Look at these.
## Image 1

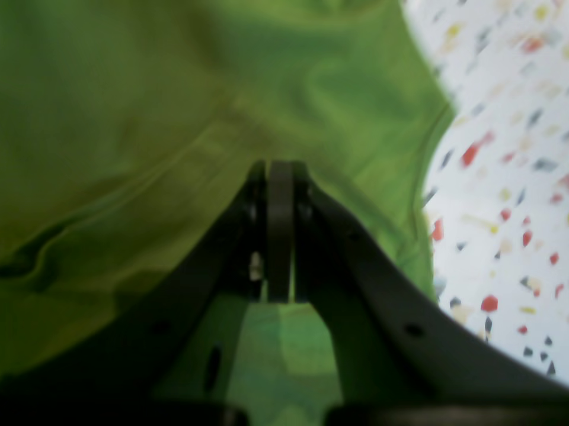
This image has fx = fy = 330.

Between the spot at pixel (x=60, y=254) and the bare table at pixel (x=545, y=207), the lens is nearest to the spot at pixel (x=60, y=254).
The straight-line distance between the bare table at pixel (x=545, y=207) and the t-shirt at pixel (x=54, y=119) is 0.309 m.
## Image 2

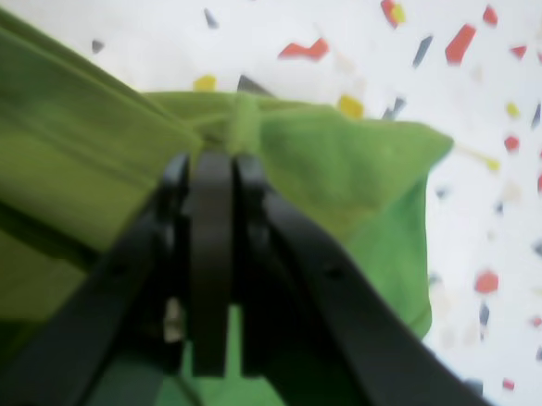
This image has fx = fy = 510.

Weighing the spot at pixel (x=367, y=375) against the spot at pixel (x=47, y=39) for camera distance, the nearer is the spot at pixel (x=367, y=375).
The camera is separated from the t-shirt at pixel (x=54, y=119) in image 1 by 0.157 m.
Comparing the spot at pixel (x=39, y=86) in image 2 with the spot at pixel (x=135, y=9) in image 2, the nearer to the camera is the spot at pixel (x=39, y=86) in image 2.
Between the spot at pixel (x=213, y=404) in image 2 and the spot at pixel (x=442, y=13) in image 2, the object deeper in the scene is the spot at pixel (x=442, y=13) in image 2.
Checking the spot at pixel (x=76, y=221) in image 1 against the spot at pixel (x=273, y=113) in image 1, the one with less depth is the spot at pixel (x=76, y=221) in image 1.
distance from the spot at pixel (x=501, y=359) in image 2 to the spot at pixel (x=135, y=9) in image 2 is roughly 0.203 m
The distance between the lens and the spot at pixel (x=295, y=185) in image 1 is 0.102 m.
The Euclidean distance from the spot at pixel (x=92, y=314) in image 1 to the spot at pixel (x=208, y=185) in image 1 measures 0.084 m.
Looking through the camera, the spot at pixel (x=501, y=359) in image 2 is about 0.224 m away.
